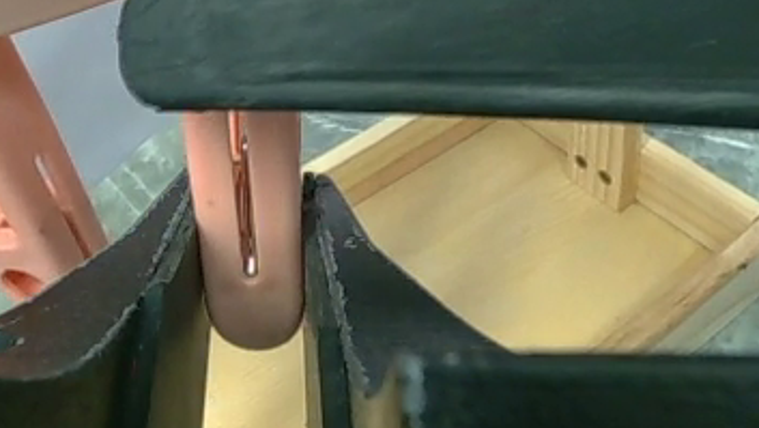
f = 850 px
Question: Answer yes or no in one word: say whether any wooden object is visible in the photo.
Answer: Yes

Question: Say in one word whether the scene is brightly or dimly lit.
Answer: Brightly

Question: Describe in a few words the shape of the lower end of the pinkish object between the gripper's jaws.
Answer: Smoothly rounded, like a U

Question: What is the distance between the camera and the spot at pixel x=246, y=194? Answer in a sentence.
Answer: Measured from the camera, the spot at pixel x=246, y=194 is 11.4 centimetres away.

